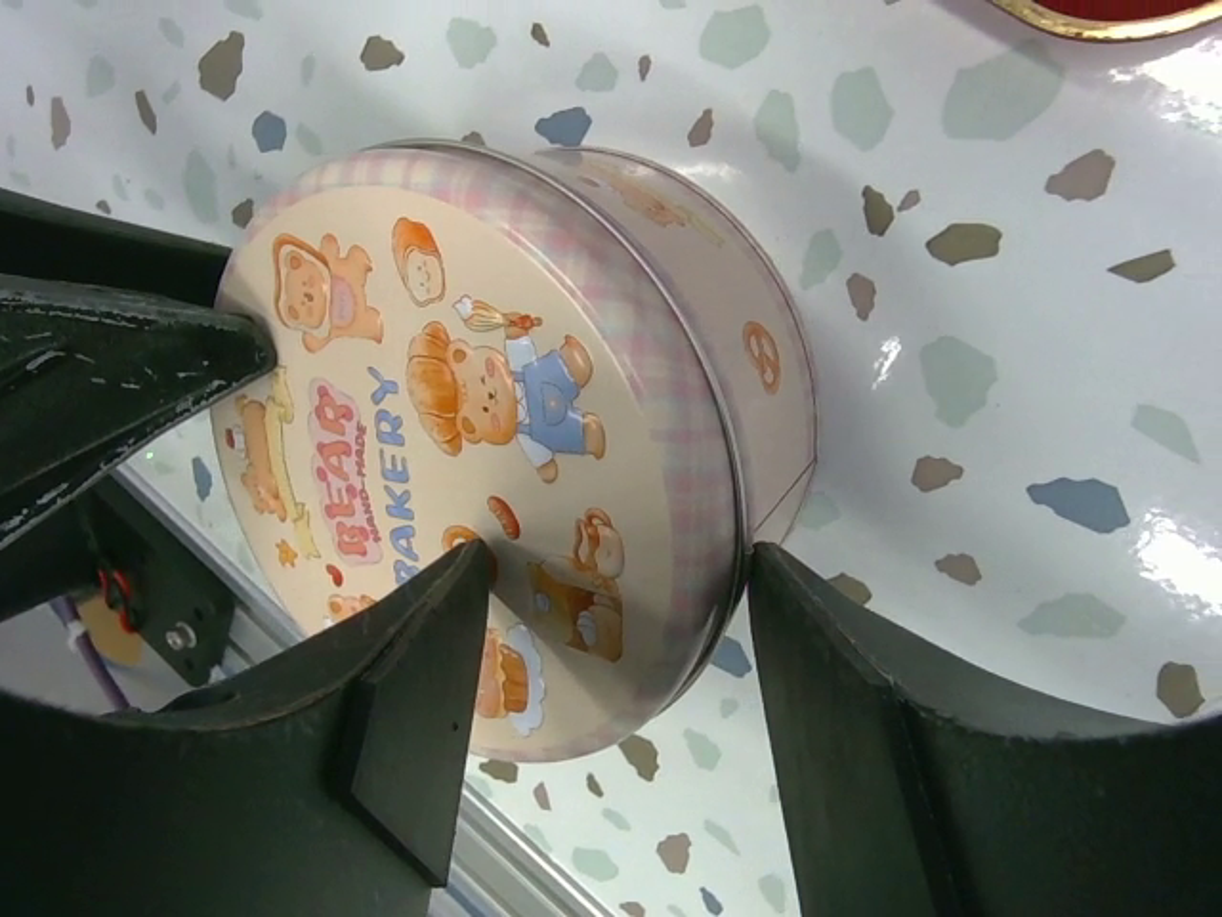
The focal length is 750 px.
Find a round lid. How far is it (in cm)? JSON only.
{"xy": [485, 381], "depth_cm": 13.2}
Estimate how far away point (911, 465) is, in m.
0.174
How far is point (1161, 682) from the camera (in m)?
0.165
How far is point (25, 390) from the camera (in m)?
0.139
